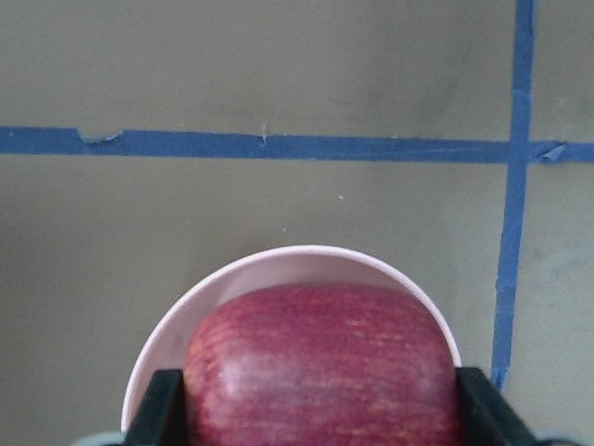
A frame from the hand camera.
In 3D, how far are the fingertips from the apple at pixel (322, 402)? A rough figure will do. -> 3 centimeters
